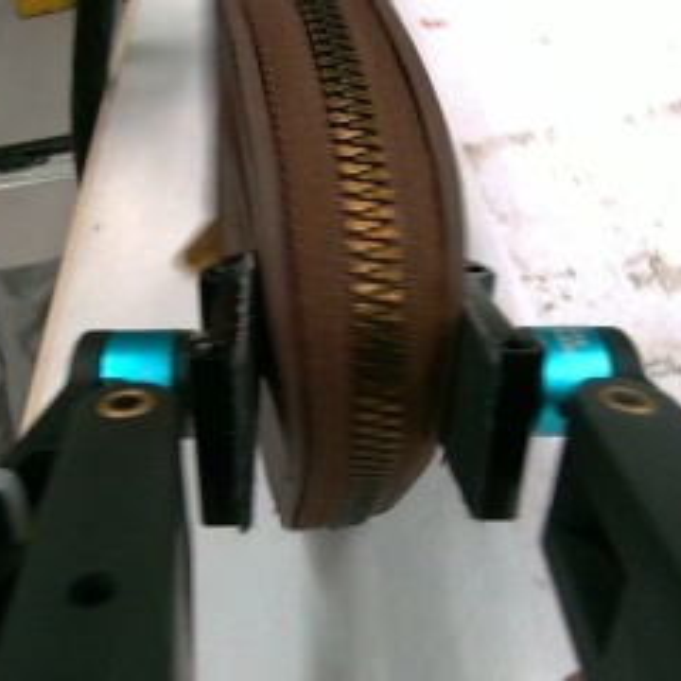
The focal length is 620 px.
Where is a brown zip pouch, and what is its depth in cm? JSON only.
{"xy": [336, 171], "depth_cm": 8.8}
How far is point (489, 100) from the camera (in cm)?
22.3
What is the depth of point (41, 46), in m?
1.946
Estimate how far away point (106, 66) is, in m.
0.307
